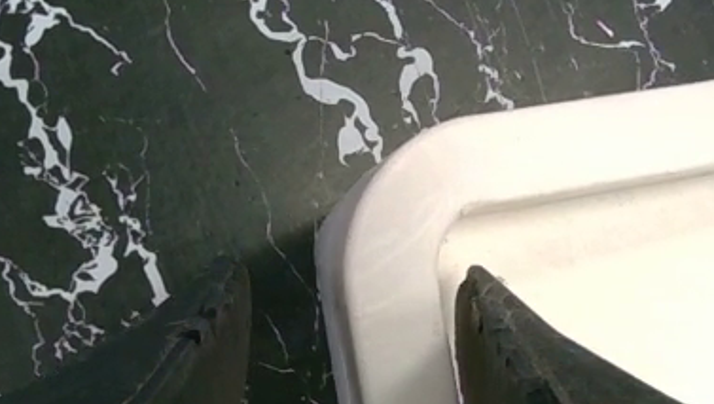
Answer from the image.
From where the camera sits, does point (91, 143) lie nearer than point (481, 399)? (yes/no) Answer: No
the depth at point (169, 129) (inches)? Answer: 15.6 inches
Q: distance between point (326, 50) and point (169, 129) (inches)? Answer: 3.4 inches
